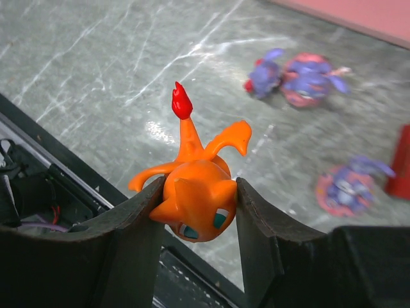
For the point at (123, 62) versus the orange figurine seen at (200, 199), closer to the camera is the orange figurine seen at (200, 199).
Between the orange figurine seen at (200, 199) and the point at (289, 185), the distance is 0.24 m.
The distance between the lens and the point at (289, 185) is 0.33 m.
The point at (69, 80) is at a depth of 0.40 m.
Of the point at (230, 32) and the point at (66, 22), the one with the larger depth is the point at (66, 22).
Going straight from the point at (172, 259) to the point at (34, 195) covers 0.23 m.
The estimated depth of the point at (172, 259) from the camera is 0.38 m.
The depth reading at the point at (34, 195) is 0.37 m.
